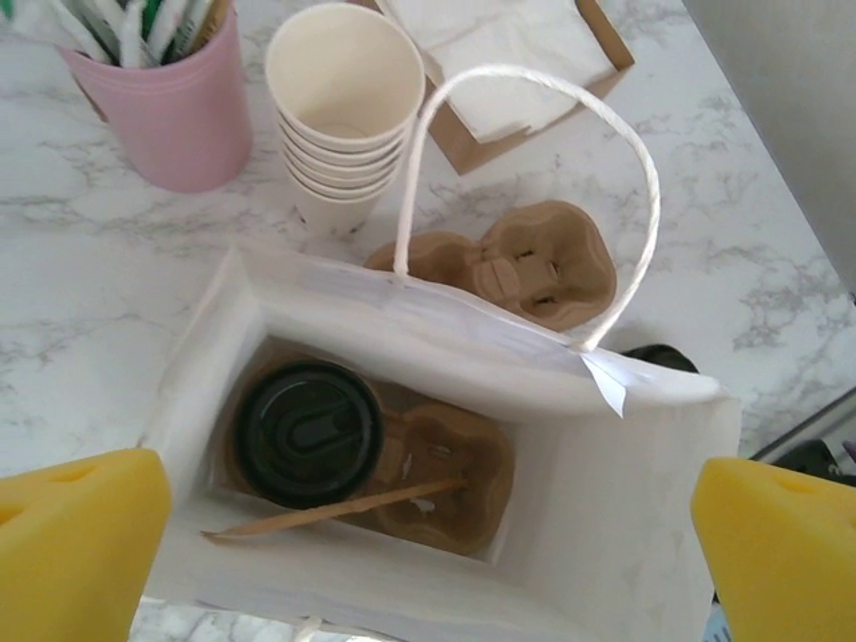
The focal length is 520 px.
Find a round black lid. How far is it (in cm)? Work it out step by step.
Position in the image: (308, 435)
Edges: (233, 442), (382, 427)
Size in pixels = √((382 − 233)² + (442 − 427)²) = 150 px
True size ≈ 8.6 cm
Distance = focal length × true size ÷ size in pixels = 520 × 8.6 ÷ 150 = 29.8 cm
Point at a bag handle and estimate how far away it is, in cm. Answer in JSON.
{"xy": [549, 80], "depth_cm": 18.5}
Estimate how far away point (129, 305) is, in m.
0.414
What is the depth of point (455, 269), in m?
0.424
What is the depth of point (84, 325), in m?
0.403
